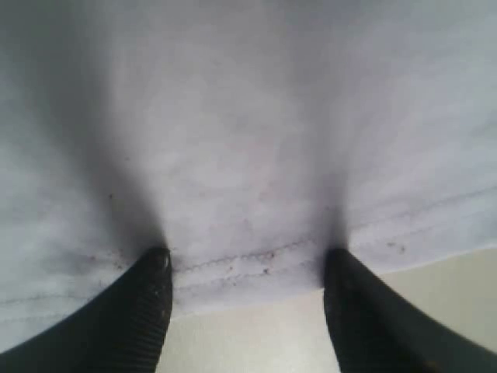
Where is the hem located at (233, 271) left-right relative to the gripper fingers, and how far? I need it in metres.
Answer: 0.004 meters to the left
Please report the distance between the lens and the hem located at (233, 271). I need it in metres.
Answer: Approximately 0.120 meters
